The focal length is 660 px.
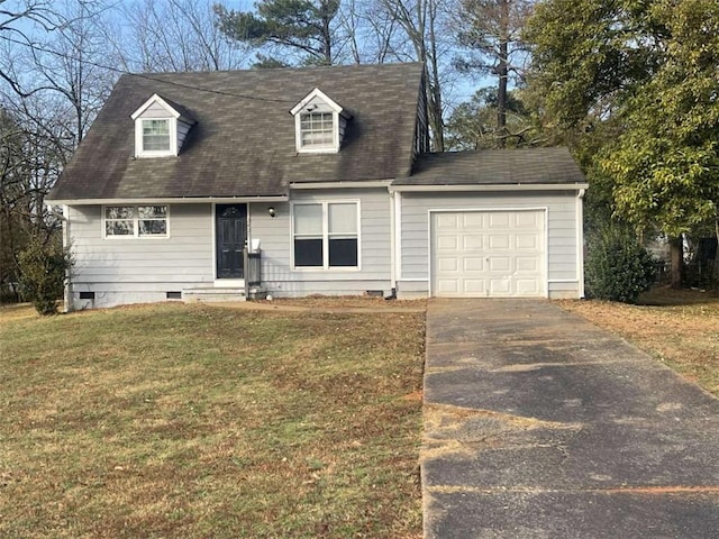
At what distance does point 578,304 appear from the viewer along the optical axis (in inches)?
517

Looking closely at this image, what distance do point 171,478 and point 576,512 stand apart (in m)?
2.57

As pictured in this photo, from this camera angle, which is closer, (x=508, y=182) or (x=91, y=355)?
(x=91, y=355)

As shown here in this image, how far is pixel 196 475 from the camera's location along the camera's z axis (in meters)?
4.45

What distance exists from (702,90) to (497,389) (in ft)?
29.6

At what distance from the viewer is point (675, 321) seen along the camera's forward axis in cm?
1084

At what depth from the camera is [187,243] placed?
1614cm

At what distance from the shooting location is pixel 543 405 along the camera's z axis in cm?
571

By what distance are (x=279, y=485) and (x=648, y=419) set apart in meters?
3.01

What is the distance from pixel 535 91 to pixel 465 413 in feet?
48.4

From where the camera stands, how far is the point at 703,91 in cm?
1236

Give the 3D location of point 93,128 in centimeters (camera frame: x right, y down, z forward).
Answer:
(-718, -381, 1786)

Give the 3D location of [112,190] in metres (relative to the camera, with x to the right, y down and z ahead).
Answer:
(-5.92, -1.90, 15.88)

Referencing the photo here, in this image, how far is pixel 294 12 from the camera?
107 feet

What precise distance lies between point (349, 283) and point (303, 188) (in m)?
2.49

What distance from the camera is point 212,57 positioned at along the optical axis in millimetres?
33375

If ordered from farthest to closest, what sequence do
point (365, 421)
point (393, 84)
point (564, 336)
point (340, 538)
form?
point (393, 84), point (564, 336), point (365, 421), point (340, 538)

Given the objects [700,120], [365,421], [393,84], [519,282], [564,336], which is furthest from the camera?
[393,84]

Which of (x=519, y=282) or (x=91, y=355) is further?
(x=519, y=282)

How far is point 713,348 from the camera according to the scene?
801cm

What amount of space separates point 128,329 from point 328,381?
538 cm

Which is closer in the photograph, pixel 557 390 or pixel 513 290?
pixel 557 390

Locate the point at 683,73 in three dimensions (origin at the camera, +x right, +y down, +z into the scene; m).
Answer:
(6.40, -3.87, 13.05)
